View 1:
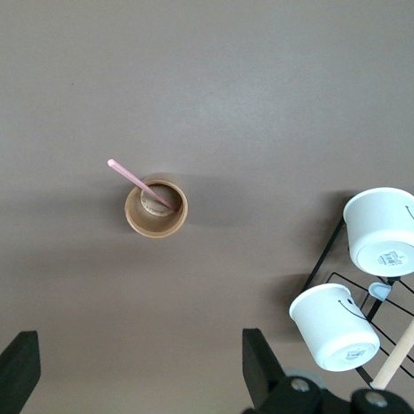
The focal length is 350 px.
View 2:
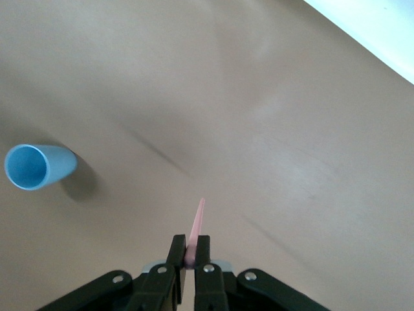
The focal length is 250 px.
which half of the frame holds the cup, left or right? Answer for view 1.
right
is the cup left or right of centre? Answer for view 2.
left
